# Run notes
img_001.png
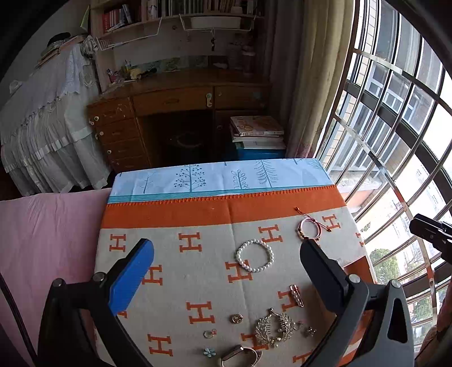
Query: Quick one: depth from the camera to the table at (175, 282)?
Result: 29.3 centimeters
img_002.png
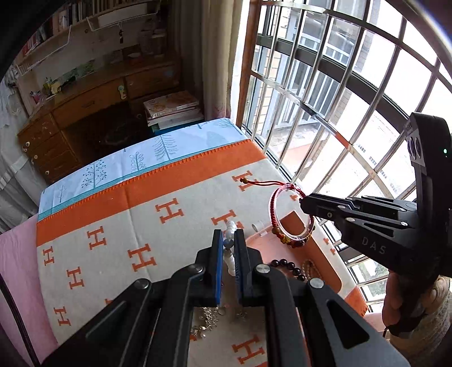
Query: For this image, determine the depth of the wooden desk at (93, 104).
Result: 68.0 centimeters
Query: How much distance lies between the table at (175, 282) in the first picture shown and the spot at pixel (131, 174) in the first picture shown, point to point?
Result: 34.3 centimeters
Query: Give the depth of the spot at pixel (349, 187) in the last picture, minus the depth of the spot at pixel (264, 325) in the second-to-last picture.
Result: 24.9 centimeters
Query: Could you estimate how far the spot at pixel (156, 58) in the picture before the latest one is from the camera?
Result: 102.6 centimeters
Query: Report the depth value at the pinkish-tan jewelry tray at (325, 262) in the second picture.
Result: 25.3 centimeters
